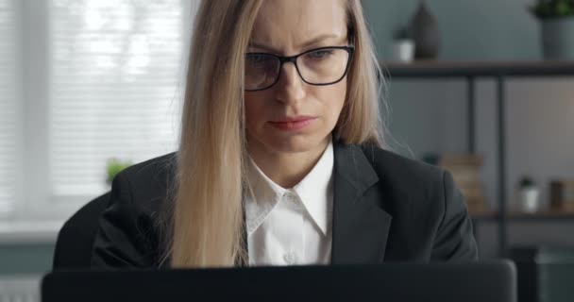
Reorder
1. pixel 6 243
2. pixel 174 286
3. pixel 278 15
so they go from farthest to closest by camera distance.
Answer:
pixel 6 243 → pixel 278 15 → pixel 174 286

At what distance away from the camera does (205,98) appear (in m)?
1.05

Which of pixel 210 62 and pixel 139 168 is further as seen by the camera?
pixel 139 168

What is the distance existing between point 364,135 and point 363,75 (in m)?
0.13

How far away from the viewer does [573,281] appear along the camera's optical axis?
9.44 ft

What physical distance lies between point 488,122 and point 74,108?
6.04ft

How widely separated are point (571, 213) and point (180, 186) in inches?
92.6

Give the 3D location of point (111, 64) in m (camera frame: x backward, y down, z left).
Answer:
(-3.43, -0.39, 0.79)

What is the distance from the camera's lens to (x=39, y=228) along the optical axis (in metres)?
3.31

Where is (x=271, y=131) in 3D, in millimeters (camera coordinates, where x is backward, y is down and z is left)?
(-1066, -27, 22)

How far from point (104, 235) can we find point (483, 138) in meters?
2.45

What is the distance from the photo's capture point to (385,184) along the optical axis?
1215 millimetres

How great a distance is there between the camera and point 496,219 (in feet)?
10.1

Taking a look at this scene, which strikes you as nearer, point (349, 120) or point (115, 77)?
point (349, 120)

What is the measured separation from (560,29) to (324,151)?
6.97 ft

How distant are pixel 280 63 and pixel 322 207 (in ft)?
0.89

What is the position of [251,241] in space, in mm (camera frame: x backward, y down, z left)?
(-1163, 138, 54)

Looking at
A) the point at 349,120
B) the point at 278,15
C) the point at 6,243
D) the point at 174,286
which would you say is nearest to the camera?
the point at 174,286

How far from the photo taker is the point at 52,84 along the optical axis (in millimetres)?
3408

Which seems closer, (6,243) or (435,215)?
(435,215)

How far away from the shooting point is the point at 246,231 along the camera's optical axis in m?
1.14

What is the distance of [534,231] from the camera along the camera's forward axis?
3.36 m

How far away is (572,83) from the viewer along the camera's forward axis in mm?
3320
